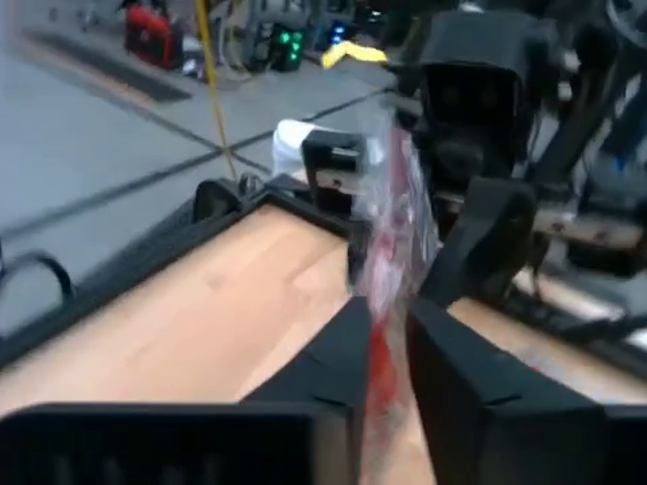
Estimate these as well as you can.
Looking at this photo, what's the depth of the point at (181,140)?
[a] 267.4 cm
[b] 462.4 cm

[a] 267.4 cm

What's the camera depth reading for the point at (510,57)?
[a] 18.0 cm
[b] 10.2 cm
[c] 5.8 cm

[a] 18.0 cm

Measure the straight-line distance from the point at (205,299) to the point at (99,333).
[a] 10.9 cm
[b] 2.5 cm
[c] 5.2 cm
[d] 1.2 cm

[a] 10.9 cm

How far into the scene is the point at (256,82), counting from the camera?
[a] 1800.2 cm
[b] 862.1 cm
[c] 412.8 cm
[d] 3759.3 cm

[c] 412.8 cm

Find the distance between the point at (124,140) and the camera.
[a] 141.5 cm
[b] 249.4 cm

[b] 249.4 cm

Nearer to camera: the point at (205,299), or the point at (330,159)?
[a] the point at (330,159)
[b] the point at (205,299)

[a] the point at (330,159)

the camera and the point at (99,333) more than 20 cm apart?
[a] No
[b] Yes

[b] Yes

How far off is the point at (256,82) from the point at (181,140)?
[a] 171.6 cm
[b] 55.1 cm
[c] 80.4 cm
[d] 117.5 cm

[a] 171.6 cm

